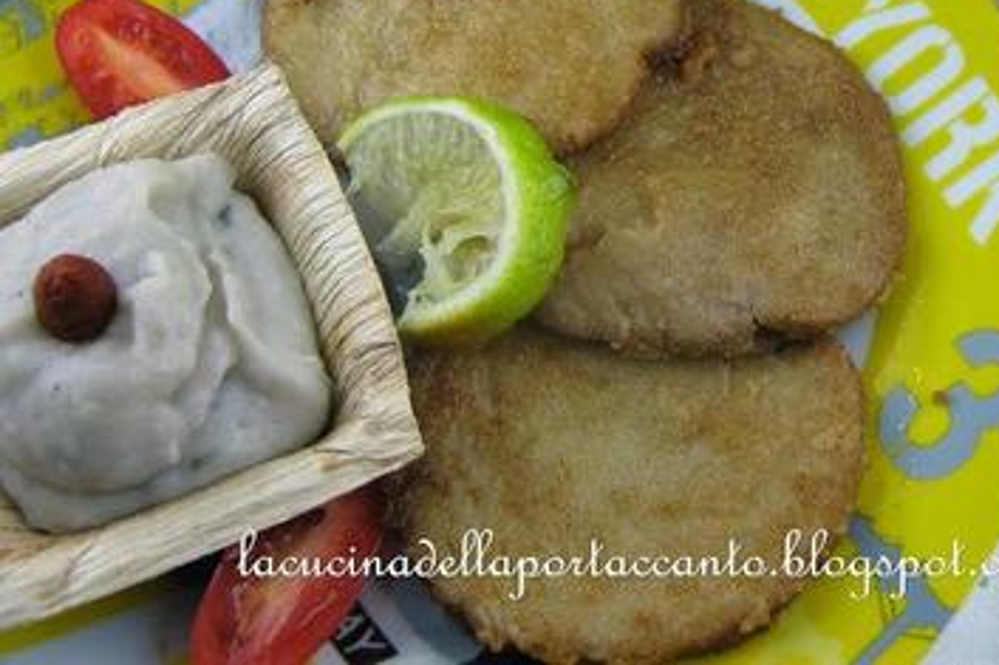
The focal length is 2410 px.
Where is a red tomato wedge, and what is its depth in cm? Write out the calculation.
Location: (131, 55)
Edges: (55, 41), (227, 72)
Apparent span = sqrt((227 - 55)**2 + (72 - 41)**2) = 175 px
Physical span ~ 3.5 cm
Distance = focal length * physical span / apparent span = 2410 * 3.5 / 175 = 48.2 cm
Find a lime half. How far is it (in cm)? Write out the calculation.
Location: (457, 213)
Edges: (408, 100), (507, 326)
Apparent span = sqrt((507 - 408)**2 + (326 - 100)**2) = 247 px
Physical span ~ 4.7 cm
Distance = focal length * physical span / apparent span = 2410 * 4.7 / 247 = 45.9 cm
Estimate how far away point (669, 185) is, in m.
0.479
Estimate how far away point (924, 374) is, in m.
0.471
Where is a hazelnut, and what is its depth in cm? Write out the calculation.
Location: (74, 298)
Edges: (60, 256), (89, 338)
Apparent span = sqrt((89 - 60)**2 + (338 - 256)**2) = 87 px
Physical span ~ 1.5 cm
Distance = focal length * physical span / apparent span = 2410 * 1.5 / 87 = 41.6 cm
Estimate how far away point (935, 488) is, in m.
0.459
